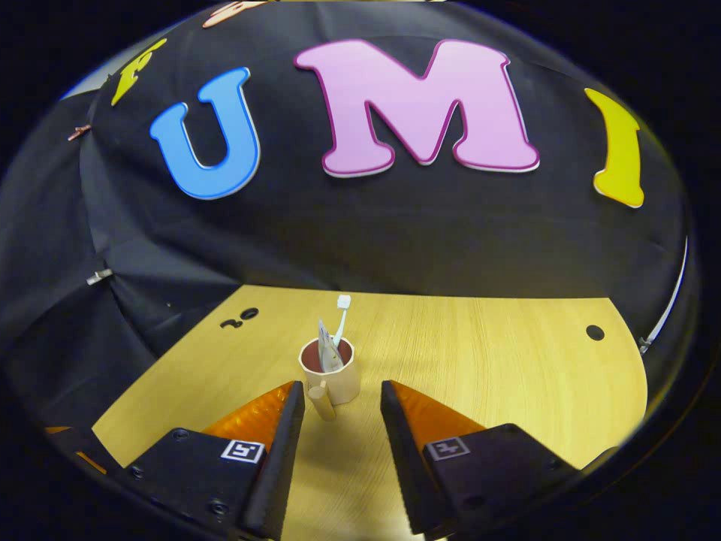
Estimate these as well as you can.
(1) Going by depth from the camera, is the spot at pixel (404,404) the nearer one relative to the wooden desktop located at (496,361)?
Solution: Yes
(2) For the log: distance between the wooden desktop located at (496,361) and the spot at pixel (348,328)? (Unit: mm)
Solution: About 284 millimeters apart.
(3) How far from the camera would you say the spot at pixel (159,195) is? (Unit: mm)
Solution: 436 millimeters or so.
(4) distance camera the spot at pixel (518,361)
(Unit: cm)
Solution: Approximately 31.1 centimeters.
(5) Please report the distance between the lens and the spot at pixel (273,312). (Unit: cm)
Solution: It's roughly 53.6 centimeters from the lens.
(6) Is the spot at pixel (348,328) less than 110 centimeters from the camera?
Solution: Yes
